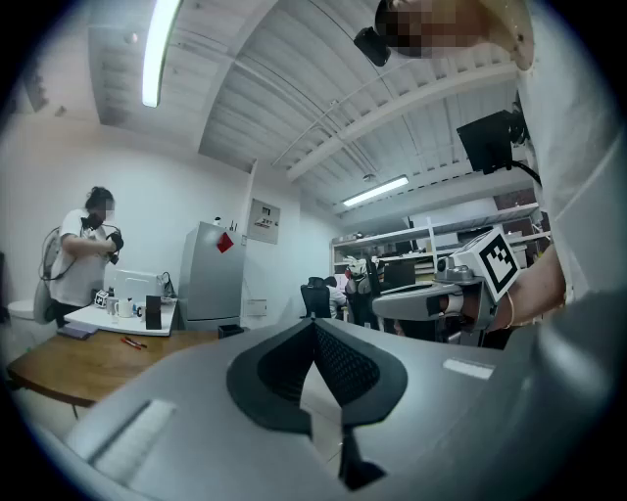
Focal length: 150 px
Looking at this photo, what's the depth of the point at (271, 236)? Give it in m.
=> 2.094
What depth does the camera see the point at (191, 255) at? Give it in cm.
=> 103.9
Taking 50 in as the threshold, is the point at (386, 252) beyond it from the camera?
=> yes
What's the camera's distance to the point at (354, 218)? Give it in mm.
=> 3787
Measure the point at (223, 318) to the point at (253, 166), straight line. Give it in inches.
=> 88.7
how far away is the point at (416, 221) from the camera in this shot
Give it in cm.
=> 316.4
